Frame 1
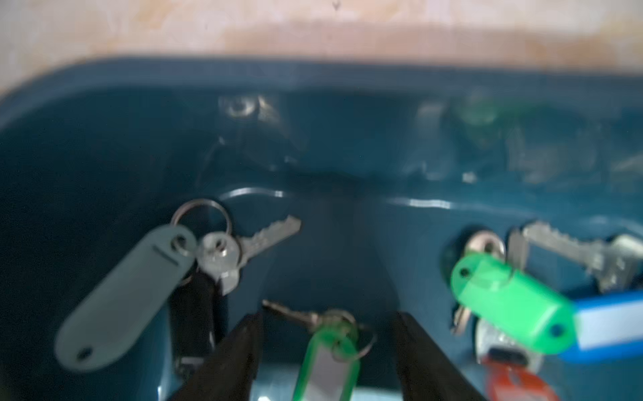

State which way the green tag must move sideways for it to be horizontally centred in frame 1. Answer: left
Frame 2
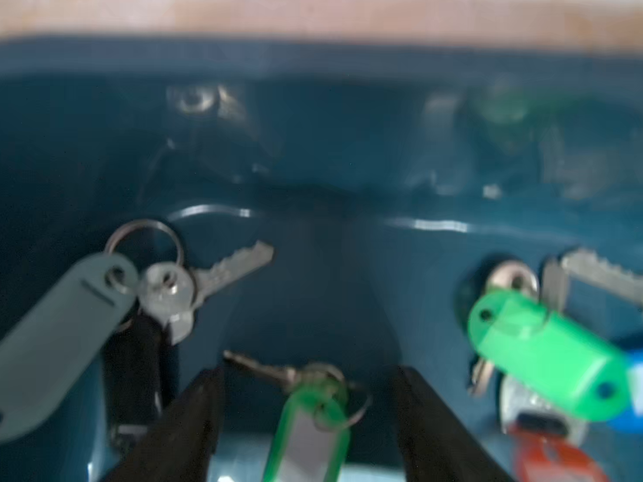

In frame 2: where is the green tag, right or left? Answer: right
